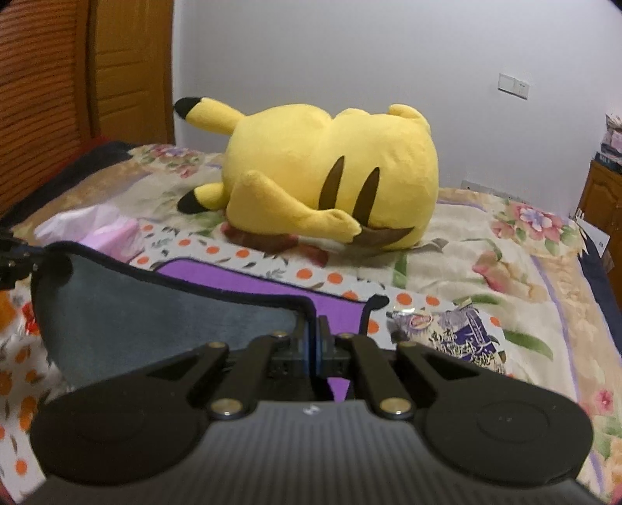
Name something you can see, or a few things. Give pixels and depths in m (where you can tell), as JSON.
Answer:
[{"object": "towel", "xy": [156, 310], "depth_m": 0.166}, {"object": "wooden headboard", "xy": [39, 96]}]

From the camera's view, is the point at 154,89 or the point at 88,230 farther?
the point at 154,89

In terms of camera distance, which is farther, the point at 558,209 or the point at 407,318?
the point at 558,209

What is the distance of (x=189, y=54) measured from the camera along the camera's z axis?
1.365m

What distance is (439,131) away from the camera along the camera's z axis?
4.078 ft

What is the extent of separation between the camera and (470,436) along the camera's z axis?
4.1 cm

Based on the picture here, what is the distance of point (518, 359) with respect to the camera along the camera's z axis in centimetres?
28.4

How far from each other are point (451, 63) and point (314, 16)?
720 millimetres

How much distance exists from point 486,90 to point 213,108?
1292 millimetres

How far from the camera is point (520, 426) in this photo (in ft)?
0.130

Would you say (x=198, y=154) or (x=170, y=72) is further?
(x=170, y=72)

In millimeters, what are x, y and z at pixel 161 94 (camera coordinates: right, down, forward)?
(-955, -1007, 1422)

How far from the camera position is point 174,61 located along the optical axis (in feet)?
4.545

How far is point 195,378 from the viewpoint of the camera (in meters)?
0.065

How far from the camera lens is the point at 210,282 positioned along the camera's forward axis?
0.355 meters

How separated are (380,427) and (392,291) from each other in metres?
0.335

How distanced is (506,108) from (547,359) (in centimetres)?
132.0

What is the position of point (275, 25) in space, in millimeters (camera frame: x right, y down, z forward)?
(-197, -1218, 1166)
